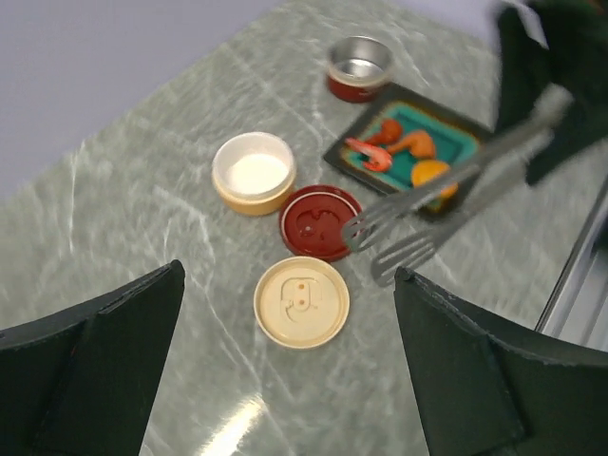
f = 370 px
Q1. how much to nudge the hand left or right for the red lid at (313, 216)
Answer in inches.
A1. right 0.7

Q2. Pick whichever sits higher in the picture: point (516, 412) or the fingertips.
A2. the fingertips

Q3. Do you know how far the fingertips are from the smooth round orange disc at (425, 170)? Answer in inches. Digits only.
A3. 17.1

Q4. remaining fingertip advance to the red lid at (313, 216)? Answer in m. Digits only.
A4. 0.270

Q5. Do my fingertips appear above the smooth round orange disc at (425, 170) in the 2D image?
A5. no

